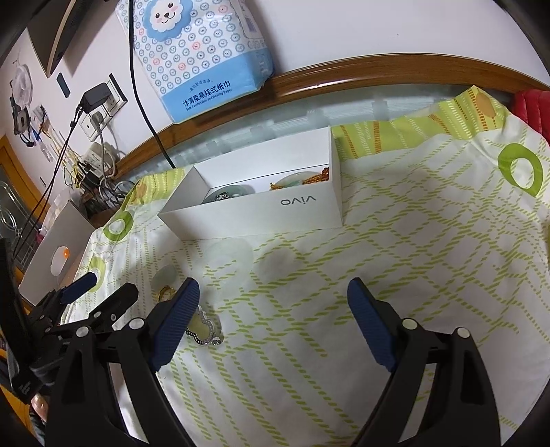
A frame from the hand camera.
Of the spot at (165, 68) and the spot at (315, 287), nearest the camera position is the spot at (315, 287).
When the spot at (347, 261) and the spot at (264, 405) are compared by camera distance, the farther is the spot at (347, 261).
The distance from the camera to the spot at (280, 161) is 23.3 cm.
